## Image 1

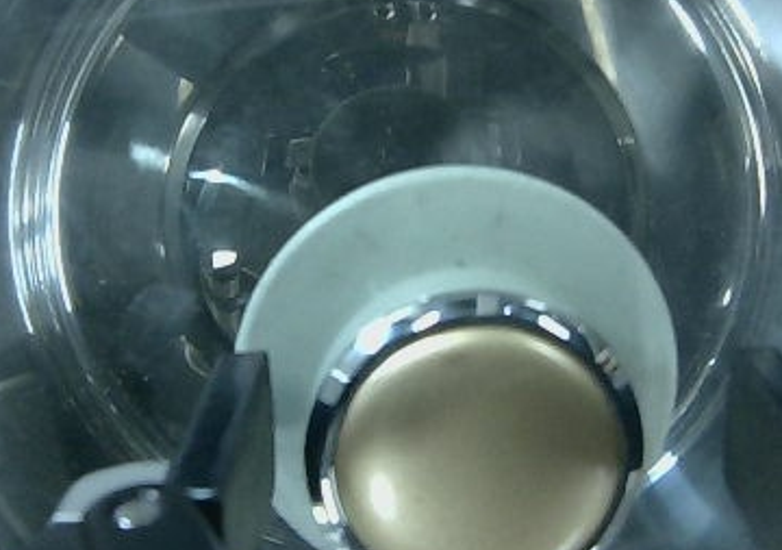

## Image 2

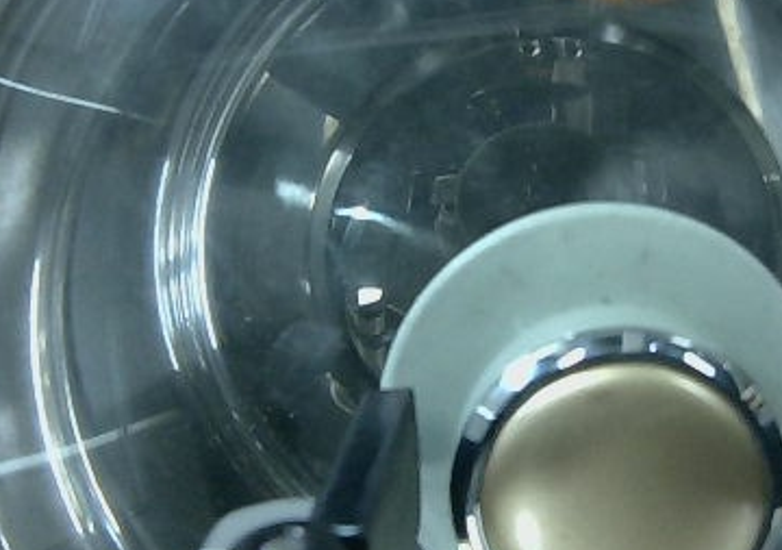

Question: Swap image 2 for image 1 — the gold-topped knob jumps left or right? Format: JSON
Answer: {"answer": "left"}

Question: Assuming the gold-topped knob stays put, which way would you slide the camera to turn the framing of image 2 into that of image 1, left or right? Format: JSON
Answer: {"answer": "right"}

